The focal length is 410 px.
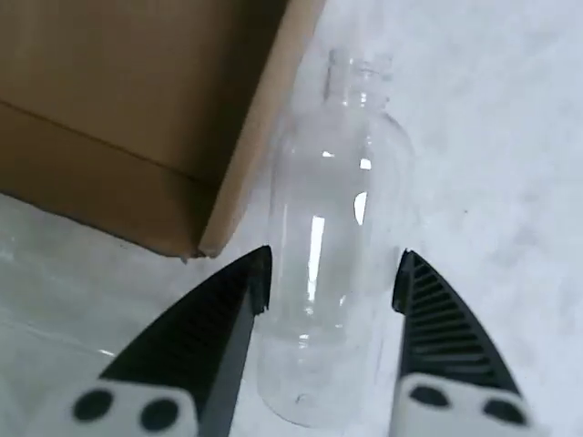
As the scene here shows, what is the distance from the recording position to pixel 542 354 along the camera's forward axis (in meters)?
0.168

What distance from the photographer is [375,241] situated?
0.154 meters

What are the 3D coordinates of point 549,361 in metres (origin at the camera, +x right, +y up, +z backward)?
(0.102, -0.059, -0.169)

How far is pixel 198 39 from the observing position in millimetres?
140

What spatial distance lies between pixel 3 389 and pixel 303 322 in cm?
13.8

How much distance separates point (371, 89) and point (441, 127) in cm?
2.9

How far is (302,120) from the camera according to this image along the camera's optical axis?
0.147 metres

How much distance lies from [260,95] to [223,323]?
0.055m

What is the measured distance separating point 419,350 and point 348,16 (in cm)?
11.0

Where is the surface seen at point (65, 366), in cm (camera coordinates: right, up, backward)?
(-10.1, -6.3, -17.6)

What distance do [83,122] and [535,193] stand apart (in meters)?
0.166

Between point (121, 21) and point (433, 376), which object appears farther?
point (121, 21)

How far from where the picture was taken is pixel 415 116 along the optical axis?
0.147m

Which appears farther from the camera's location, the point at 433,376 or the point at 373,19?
the point at 373,19

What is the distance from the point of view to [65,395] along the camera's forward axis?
0.074 metres

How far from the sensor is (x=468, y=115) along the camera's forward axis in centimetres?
14.7

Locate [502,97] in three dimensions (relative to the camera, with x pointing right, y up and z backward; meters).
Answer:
(0.071, 0.043, -0.145)

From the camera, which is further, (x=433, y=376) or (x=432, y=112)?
(x=432, y=112)

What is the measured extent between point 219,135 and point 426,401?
4.24 inches

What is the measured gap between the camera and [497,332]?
166 mm

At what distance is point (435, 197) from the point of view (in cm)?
15.4
